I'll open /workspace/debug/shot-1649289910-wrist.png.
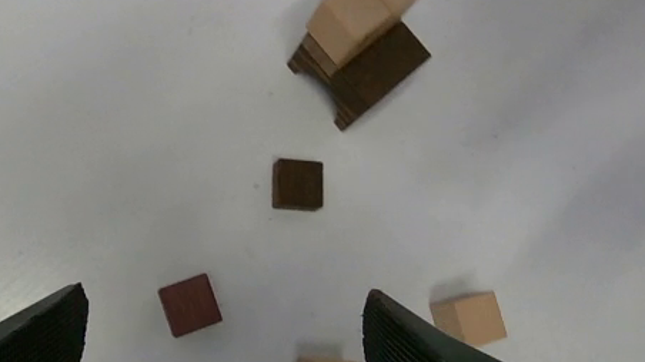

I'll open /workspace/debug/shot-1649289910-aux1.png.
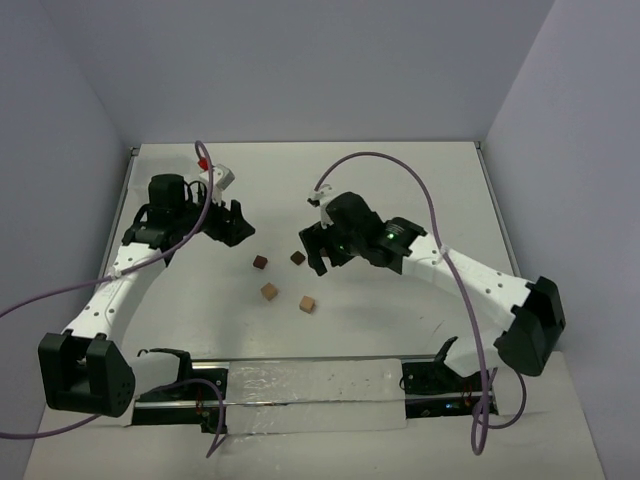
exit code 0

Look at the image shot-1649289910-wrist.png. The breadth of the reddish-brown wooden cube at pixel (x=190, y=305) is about 1.2 inches.
